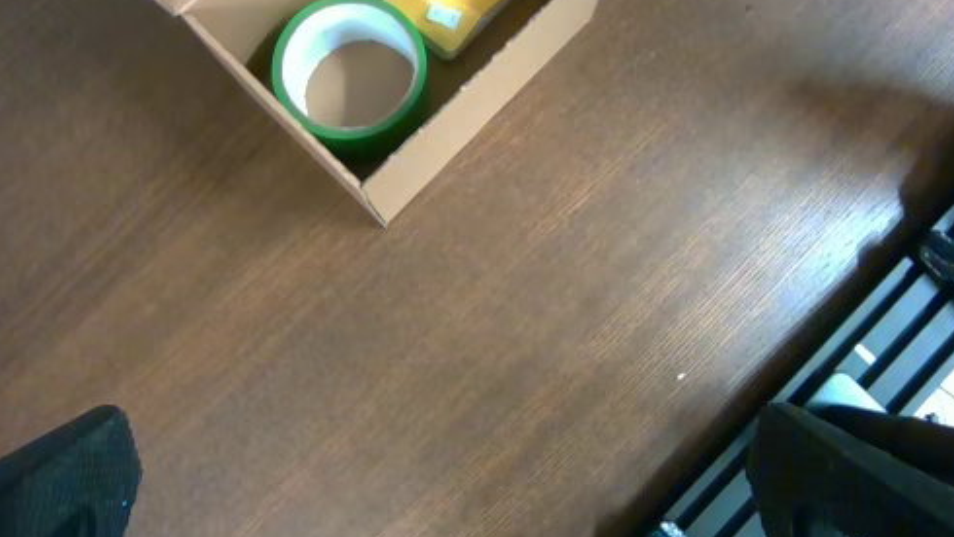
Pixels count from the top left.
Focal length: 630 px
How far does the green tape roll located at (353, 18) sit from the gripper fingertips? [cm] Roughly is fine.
around 33 cm

